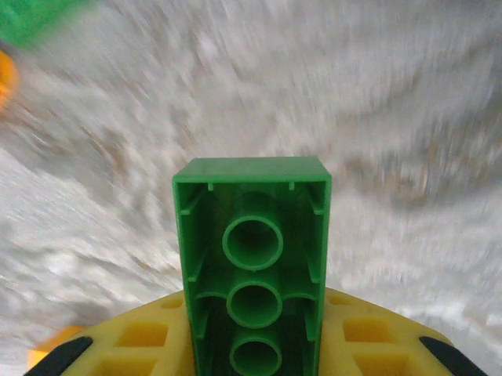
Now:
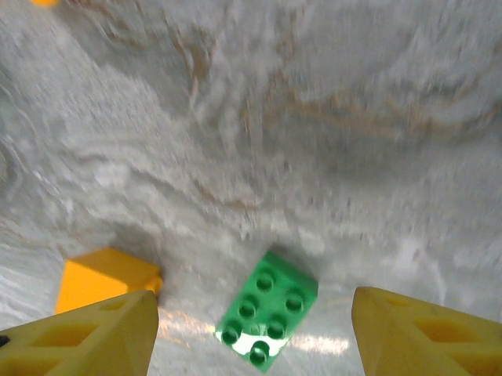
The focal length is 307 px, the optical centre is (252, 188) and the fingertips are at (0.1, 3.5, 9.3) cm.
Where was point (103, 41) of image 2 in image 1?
[33, 151]
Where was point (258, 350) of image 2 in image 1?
out of view
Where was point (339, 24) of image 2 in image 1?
[223, 117]
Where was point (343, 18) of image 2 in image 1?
[225, 112]
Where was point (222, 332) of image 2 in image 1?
out of view
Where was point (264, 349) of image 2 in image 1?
out of view
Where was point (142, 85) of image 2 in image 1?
[73, 184]
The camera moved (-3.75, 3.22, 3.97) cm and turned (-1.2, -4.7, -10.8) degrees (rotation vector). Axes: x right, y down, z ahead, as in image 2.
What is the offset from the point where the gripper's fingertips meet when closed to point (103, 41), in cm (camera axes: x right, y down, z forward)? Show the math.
In image 1: (33, 151)
Lens distortion: small
Without the rotation = (33, 151) rotated by (1.2, 4.7, 10.8) degrees = (79, 110)
Disparity in y = 110 − 41 = 69 px
Pixels from centre = 110 − 188 = -78 px
Depth = (focal length × move down − pixels from centre × move ahead) ÷ disparity = (307 × 3.22 − (-78) × 3.97) ÷ 69 = (988.54 − (-309.66)) ÷ 69 = 1298.2 ÷ 69 = 18.8 cm
Right of the camera = (x − centre x) × depth ÷ focal length = (103 − 252) × 18.8 ÷ 307 = -9.1 cm
Down from the camera = (y − centre y) × depth ÷ focal length = (41 − 188) × 18.8 ÷ 307 = -9.0 cm
From the fingertips = (right, down, depth) − fingertips = (-9.1, -9.0, 18.8) − (0.1, 3.5, 9.3) = (-9.2, -12.5, 9.5) cm
Between the fingers? no
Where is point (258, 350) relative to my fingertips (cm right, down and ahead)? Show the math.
In image 1: out of view, so can't triangulate
Estimated depth ≈ 14.3 cm
Right of the camera = (x − centre x) × depth ÷ focal length = (258 − 252) × 14.3 ÷ 307 = 0.3 cm
Down from the camera = (y − centre y) × depth ÷ focal length = (350 − 188) × 14.3 ÷ 307 = 7.5 cm
From the fingertips = (right, down, depth) − fingertips = (0.3, 7.5, 14.3) − (0.1, 3.5, 9.3) = (0.2, 4.0, 5.0) cm
Between the fingers? no
